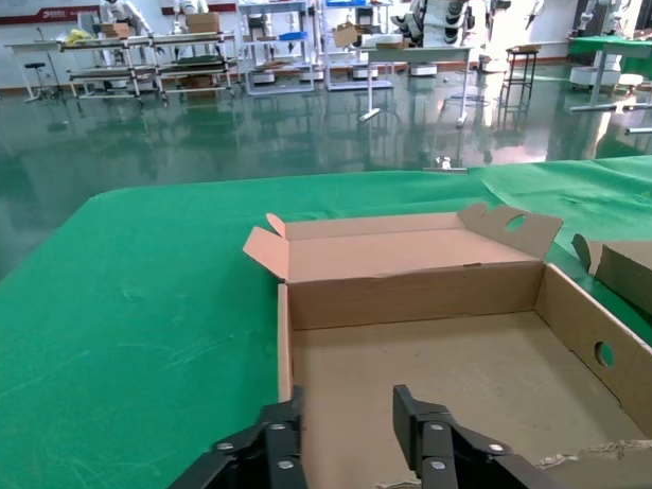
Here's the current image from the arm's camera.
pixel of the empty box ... (566,308)
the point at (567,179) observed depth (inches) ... 27.0
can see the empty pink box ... No
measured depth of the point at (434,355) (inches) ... 13.8
